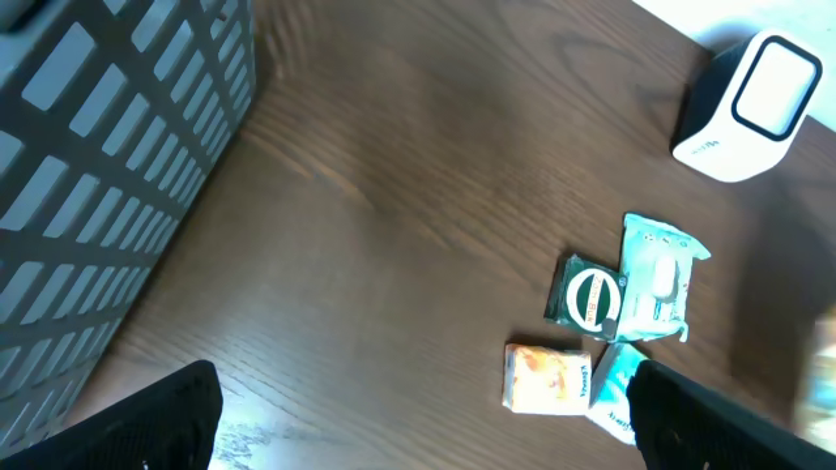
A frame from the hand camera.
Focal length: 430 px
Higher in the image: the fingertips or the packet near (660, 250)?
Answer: In the image, the packet near (660, 250) appears higher than the fingertips.
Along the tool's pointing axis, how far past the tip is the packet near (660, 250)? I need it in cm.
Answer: Roughly 29.1 centimetres.
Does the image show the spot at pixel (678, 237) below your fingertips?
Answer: No.
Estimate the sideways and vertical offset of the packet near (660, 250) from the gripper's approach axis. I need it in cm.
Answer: Shift 23.1 centimetres right and 12.0 centimetres down.
